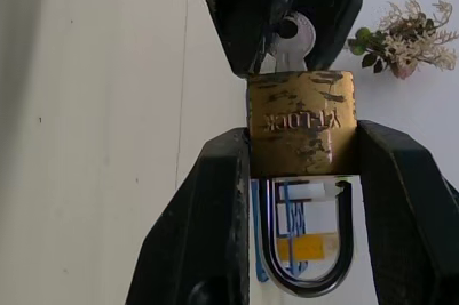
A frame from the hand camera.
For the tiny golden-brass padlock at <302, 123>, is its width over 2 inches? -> no
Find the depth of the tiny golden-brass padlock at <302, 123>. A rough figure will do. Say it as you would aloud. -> four inches
